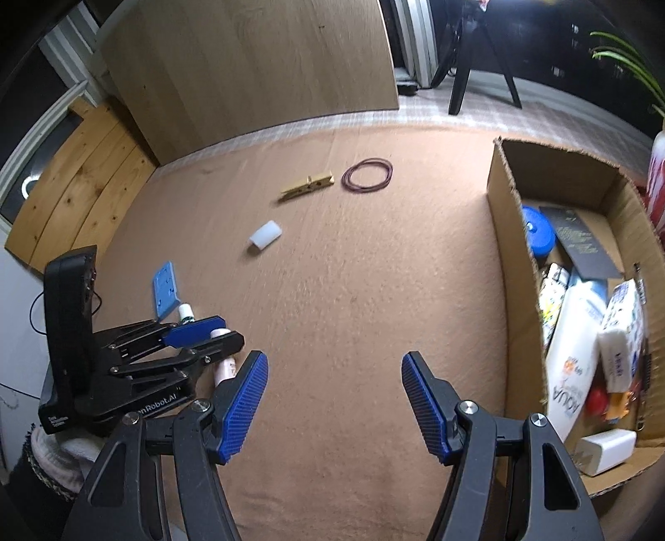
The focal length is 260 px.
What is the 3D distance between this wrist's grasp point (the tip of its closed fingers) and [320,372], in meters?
0.063

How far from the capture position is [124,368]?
0.122 metres

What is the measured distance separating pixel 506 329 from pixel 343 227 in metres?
0.167

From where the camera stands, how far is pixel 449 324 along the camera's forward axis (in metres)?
0.173

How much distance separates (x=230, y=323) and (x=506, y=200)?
10.06 inches

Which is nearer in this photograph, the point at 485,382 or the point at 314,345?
the point at 485,382

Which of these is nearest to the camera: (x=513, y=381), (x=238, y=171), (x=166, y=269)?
(x=513, y=381)

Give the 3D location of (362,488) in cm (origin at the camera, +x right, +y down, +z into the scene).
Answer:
(2.0, 14.1, 14.1)

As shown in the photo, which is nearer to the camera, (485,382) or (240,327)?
(485,382)

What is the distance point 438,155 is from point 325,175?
0.129 metres

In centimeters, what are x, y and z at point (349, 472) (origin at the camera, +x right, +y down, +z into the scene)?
(1.1, 13.0, 14.8)

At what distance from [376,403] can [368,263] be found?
0.365 ft

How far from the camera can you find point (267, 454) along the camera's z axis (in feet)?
0.551

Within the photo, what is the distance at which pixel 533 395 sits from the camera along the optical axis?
0.309 ft

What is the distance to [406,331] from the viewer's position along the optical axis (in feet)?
0.593

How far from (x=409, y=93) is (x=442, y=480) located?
1.614ft

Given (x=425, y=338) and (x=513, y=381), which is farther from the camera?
(x=425, y=338)

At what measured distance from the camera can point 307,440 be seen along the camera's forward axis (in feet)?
0.545

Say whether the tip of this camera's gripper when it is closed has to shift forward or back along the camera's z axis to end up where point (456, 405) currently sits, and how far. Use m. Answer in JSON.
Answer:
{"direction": "back", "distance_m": 0.056}

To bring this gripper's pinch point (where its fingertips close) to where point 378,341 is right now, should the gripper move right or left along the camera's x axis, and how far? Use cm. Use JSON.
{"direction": "right", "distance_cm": 3.1}

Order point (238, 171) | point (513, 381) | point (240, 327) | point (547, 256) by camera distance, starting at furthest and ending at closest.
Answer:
point (238, 171) → point (240, 327) → point (547, 256) → point (513, 381)

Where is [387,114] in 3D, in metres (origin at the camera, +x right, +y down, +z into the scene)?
(0.078, -0.253, 0.304)

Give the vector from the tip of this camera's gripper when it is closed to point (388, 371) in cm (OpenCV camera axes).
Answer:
(3.8, 2.2, 4.3)

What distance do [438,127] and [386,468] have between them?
365 mm

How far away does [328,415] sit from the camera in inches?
6.70

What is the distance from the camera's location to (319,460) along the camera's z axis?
0.157 m

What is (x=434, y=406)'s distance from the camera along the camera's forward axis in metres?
0.075
